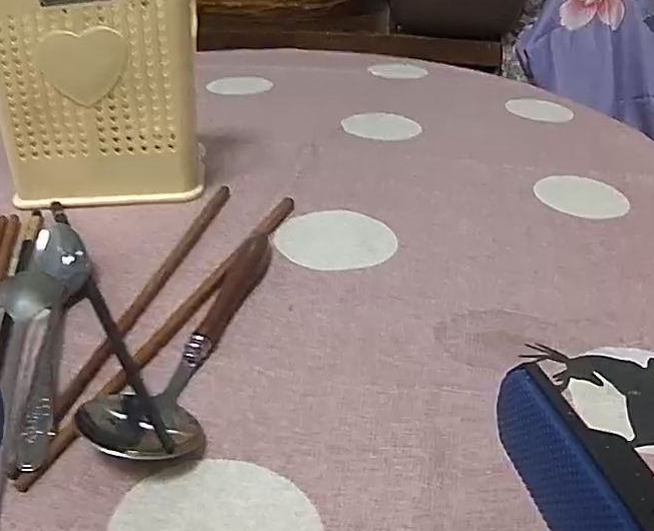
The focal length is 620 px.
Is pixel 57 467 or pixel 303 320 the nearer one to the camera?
pixel 57 467

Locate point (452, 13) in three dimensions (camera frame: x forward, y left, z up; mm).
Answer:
(844, -193, 365)

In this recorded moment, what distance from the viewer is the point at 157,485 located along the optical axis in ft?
0.669

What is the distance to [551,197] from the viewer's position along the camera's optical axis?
410 millimetres

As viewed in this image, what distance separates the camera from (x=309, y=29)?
920 millimetres

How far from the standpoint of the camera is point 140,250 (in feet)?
1.120

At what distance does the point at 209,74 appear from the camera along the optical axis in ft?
2.226

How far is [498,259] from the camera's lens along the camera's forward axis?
13.33 inches

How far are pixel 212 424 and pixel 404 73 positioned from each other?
0.555 metres

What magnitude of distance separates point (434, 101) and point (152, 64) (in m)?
0.330

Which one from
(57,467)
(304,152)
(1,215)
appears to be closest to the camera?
(57,467)

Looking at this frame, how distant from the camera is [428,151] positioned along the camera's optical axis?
479mm

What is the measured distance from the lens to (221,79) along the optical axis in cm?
65.8

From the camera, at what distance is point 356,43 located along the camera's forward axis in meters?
0.903

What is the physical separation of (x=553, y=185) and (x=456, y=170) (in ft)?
0.240

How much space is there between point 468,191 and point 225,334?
0.213 m

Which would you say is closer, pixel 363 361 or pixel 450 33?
pixel 363 361

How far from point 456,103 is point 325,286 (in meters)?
0.344

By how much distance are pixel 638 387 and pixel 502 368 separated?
0.064 m

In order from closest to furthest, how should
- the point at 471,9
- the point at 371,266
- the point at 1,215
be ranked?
the point at 371,266 → the point at 1,215 → the point at 471,9

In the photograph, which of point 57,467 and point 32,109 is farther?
point 32,109

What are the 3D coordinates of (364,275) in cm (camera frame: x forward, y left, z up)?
(32.7, -2.0, -0.5)

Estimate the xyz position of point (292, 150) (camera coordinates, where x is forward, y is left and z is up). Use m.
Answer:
(0.477, 0.027, 0.090)
